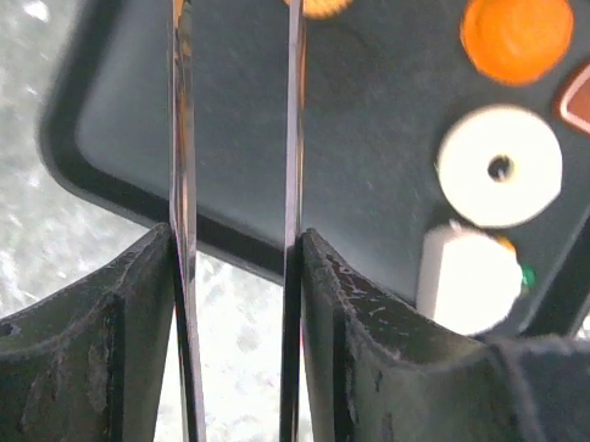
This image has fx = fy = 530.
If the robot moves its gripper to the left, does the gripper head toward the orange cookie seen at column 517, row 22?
No
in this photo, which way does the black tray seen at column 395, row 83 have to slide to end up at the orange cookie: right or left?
Right
